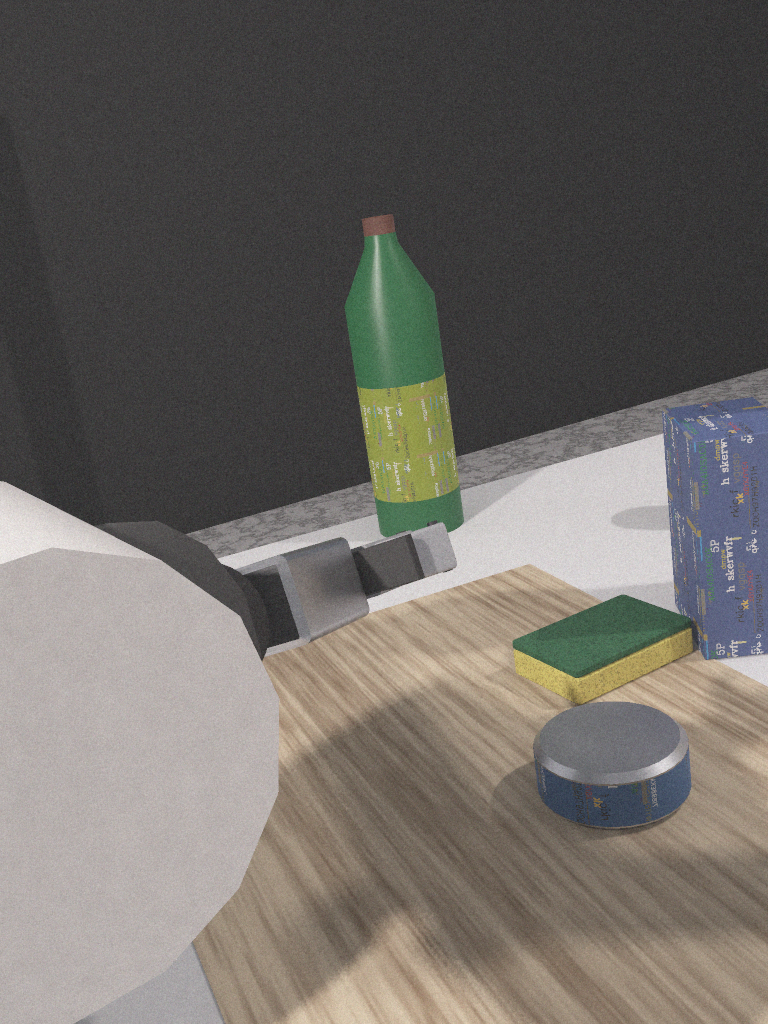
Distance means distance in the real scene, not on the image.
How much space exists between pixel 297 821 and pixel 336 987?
140 millimetres

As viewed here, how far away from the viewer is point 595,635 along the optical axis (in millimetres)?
733

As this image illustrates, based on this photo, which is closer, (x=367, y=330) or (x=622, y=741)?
(x=622, y=741)

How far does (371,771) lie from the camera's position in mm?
658

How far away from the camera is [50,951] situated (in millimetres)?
232

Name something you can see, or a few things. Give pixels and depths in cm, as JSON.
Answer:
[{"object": "box", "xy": [720, 522], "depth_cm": 69.9}, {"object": "can", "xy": [612, 765], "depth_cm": 56.3}]

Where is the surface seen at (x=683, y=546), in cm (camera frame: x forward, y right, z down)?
(75.8, 21.3, 2.5)

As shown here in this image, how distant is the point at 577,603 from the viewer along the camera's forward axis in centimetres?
85.3

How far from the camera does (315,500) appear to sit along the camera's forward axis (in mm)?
3587

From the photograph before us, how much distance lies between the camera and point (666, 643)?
28.61 inches

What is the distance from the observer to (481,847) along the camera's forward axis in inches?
22.43

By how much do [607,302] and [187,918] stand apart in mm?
3966

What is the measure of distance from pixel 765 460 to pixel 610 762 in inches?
9.45

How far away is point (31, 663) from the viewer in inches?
8.60

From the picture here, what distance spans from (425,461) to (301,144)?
8.469 feet

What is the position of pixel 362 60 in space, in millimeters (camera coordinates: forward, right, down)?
(3381, -68, -1436)

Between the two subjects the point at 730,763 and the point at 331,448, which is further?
the point at 331,448

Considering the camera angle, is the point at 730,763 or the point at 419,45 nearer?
the point at 730,763
